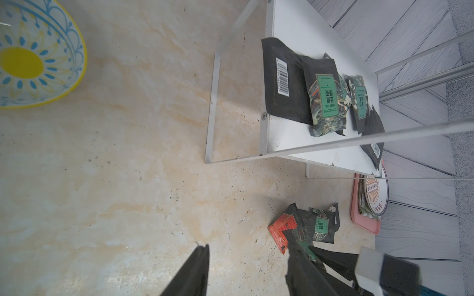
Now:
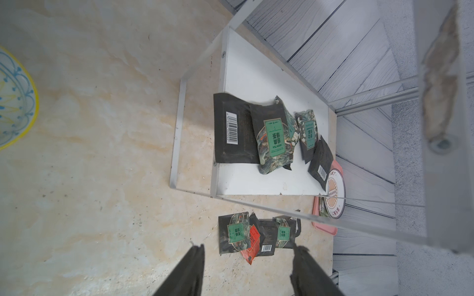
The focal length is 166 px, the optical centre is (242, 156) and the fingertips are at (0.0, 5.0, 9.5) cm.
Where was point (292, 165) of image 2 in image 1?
[345, 132]
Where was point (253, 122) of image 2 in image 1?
[305, 74]
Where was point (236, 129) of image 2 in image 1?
[287, 79]
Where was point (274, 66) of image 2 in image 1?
[323, 21]
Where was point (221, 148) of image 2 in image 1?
[272, 98]
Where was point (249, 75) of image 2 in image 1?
[297, 25]
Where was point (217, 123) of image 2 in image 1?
[267, 69]
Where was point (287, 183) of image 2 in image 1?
[339, 154]
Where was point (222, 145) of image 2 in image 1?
[273, 94]
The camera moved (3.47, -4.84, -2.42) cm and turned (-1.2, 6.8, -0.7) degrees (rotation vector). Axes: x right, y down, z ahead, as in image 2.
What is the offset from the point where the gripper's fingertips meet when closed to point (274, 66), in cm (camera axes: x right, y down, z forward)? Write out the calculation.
Match in image 1: (323, 21)
Lens distortion: small
Corrected for the turn = (323, 21) rotated by (1.2, -6.8, 0.7) degrees = (303, 23)
Disparity in y = 23 - 66 = -43 px
Pixels from centre = 23 - 156 = -133 px
Depth = (focal length · move down - pixels from centre · move ahead) / disparity = (166 · (-4.84) - (-133) · (-2.42)) / (-43) = (-803.44 - 321.86) / (-43) = -1125.3 / (-43) = 26.2 cm
Right of the camera ≈ 5.0 cm
Down from the camera ≈ -13.4 cm
From the fingertips = (right, down, depth) - fingertips = (5.0, -13.4, 26.2) - (0.0, 5.0, 9.5) = (5.0, -18.4, 16.7) cm
Would the fingertips close on that exact spot? no
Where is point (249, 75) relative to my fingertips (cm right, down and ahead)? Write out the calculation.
Match in image 1: (297, 25)
Lens distortion: small
Corrected for the turn = (297, 25) rotated by (1.2, -6.8, 0.7) degrees = (278, 24)
Disparity in y = 24 - 75 = -51 px
Pixels from centre = 24 - 156 = -132 px
Depth = (focal length · move down - pixels from centre · move ahead) / disparity = (166 · (-4.84) - (-132) · (-2.42)) / (-51) = (-803.44 - 319.44) / (-51) = -1122.88 / (-51) = 22.0 cm
Right of the camera ≈ 0.9 cm
Down from the camera ≈ -10.1 cm
From the fingertips = (right, down, depth) - fingertips = (0.9, -10.1, 22.0) - (0.0, 5.0, 9.5) = (0.9, -15.1, 12.5) cm
Would the fingertips close on that exact spot? no
